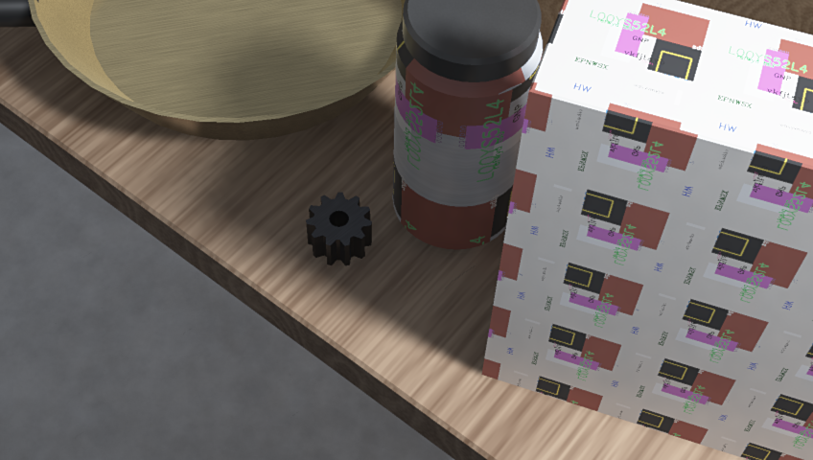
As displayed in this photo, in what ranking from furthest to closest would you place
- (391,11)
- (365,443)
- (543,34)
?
1. (365,443)
2. (391,11)
3. (543,34)

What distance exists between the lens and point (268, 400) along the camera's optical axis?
1574mm

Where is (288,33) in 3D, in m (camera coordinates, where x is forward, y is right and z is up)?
(0.694, -0.070, 0.117)

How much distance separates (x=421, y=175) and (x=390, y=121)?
0.104 m

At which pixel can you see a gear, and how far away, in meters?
[339, 229], 0.598 meters

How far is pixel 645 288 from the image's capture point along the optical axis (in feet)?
1.540

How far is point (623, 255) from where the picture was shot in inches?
17.97

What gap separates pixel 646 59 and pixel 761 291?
4.10 inches

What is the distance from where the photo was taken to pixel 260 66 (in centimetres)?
67.9

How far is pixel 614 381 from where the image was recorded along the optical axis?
537 millimetres

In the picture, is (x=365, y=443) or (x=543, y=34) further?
(x=365, y=443)

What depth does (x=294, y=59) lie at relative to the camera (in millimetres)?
682

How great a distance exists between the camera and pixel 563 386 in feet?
1.825

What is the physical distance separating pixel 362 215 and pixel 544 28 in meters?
0.135

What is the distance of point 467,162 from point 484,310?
0.088 metres

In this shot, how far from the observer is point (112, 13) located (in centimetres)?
70.0

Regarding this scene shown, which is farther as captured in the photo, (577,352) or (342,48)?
(342,48)

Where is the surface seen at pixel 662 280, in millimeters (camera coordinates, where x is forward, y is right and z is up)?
(461, 100, -20)
